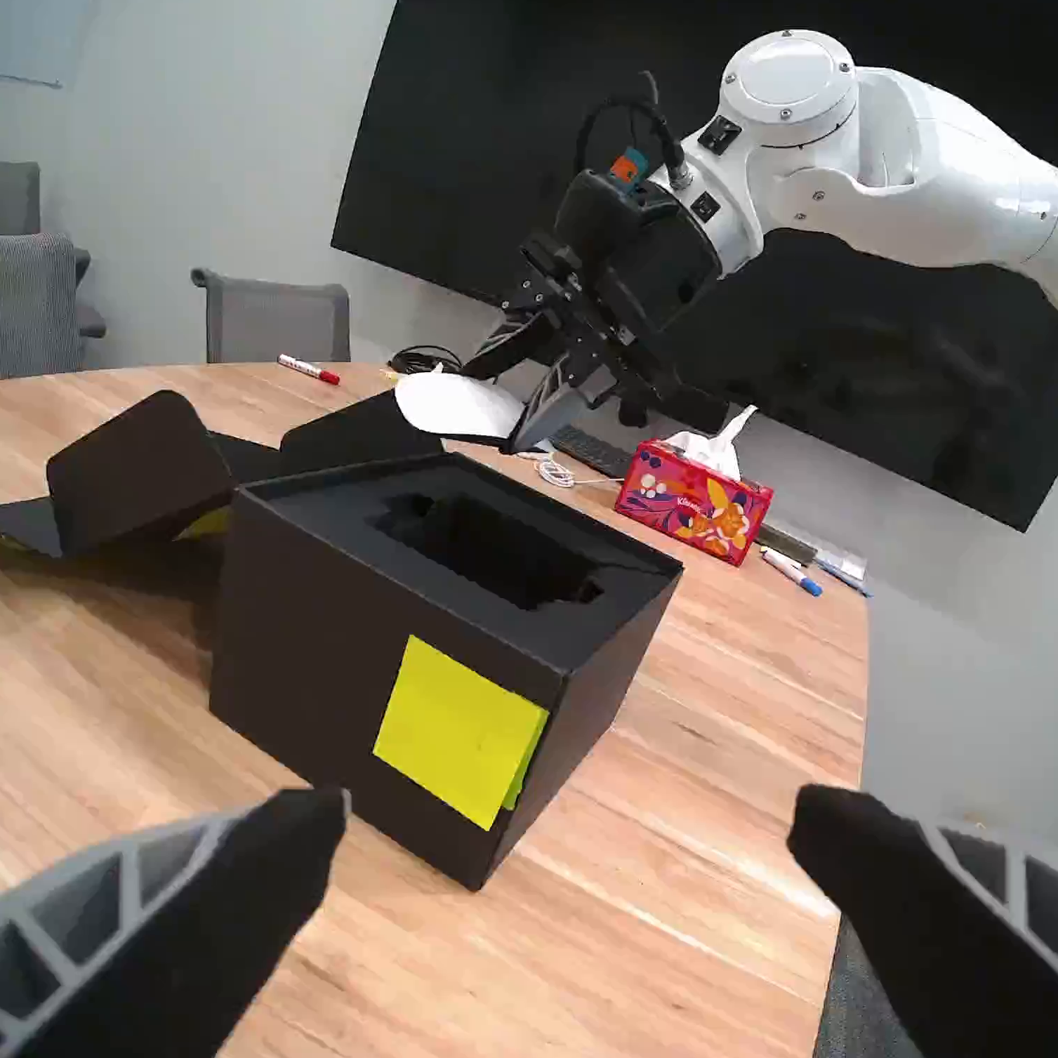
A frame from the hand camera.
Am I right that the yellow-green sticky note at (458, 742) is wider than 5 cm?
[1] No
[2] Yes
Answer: [2] Yes
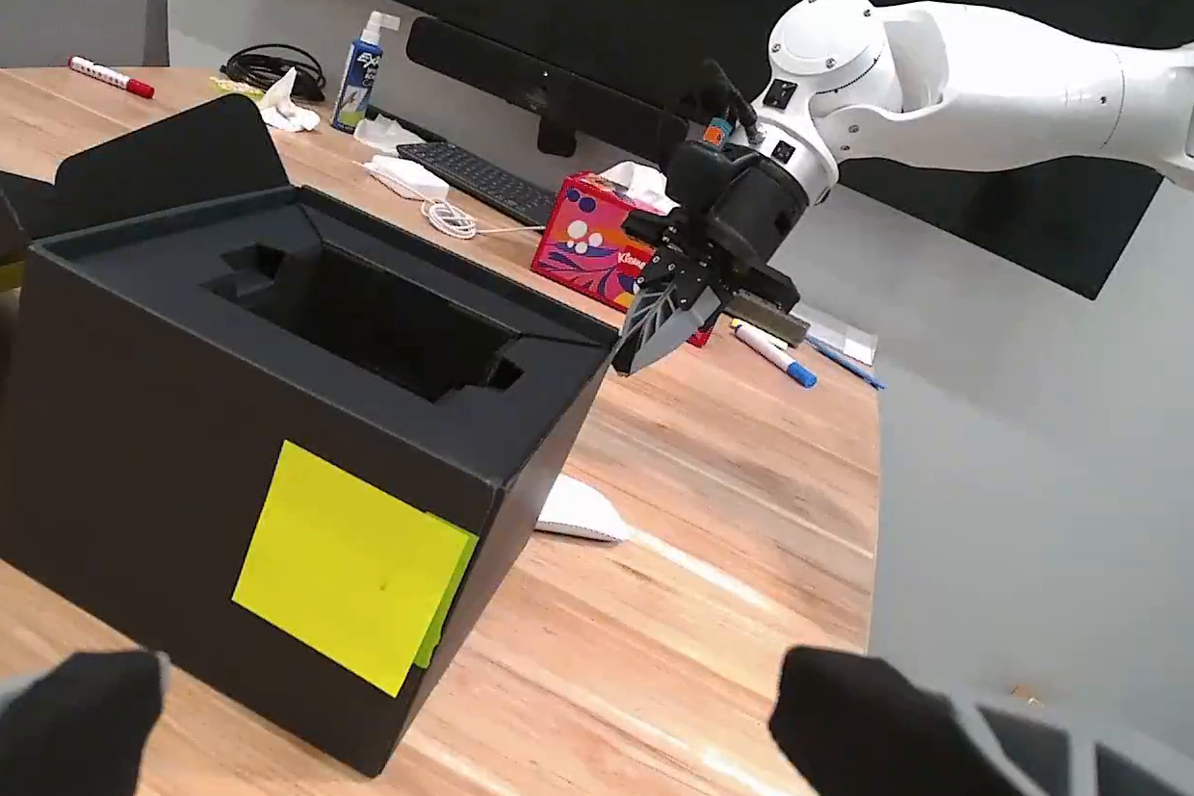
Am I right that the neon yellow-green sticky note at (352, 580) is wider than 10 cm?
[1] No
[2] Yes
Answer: [1] No
